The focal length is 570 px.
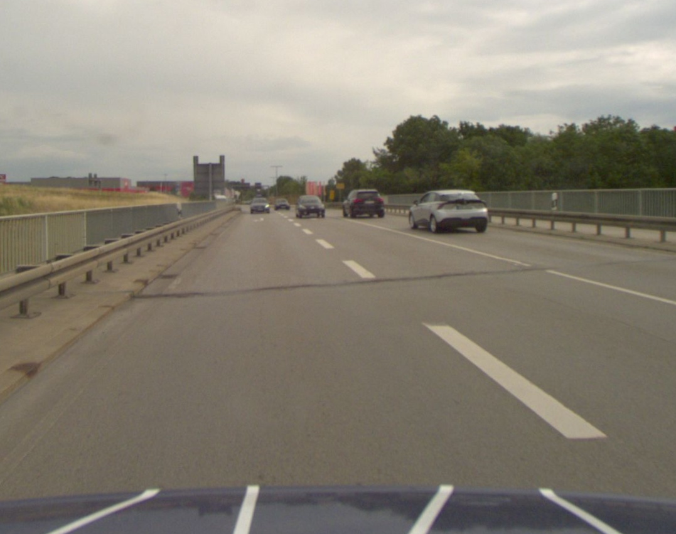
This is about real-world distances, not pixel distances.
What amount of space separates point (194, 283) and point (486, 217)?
11.4 metres

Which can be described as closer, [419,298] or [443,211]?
[419,298]

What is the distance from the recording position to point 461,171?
67.1 m

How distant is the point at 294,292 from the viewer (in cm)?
960

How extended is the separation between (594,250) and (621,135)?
216 feet

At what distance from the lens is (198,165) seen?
6445cm

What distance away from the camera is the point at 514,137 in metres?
77.3

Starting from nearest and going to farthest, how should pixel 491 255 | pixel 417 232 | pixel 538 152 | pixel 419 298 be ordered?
pixel 419 298 → pixel 491 255 → pixel 417 232 → pixel 538 152

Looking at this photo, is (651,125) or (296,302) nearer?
(296,302)

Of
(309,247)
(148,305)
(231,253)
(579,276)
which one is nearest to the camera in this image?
(148,305)

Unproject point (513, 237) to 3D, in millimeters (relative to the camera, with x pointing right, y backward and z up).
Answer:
(5111, -18262, 945)

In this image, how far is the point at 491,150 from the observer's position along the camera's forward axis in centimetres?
6652

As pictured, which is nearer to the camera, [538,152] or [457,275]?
[457,275]

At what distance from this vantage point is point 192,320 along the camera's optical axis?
7501 millimetres

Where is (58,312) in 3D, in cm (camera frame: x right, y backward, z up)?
(-388, -750, -64)

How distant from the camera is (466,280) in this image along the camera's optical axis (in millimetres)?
10817

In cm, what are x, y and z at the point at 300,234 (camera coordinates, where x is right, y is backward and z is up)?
(-152, -2123, 120)

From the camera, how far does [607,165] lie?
2994 inches

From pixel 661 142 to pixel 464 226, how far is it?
2723 inches

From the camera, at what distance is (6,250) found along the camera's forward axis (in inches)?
309

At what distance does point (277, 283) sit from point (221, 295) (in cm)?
143

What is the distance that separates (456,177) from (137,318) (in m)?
60.4

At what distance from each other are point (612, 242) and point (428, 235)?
214 inches
